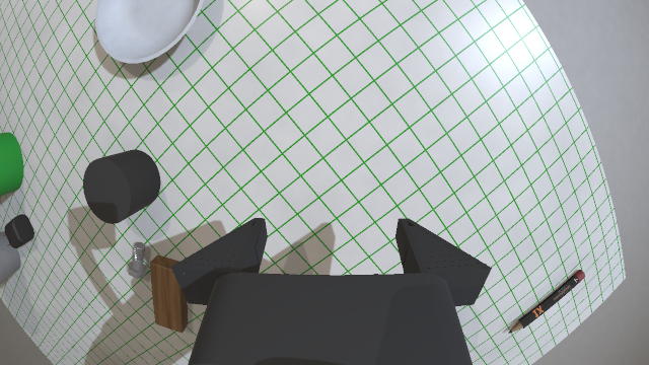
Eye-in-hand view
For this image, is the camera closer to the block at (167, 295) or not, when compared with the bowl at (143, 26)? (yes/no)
No.
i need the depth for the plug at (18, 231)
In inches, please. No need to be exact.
Roughly 8 inches.
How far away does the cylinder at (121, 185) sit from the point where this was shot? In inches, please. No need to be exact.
Roughly 7 inches.
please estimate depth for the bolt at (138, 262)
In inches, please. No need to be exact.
Roughly 9 inches.
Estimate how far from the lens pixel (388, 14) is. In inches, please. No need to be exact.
Roughly 7 inches.
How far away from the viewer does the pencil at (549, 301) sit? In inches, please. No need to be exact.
Roughly 9 inches.
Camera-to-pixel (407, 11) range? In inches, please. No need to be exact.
Roughly 7 inches.
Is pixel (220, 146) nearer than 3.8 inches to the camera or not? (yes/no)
No.
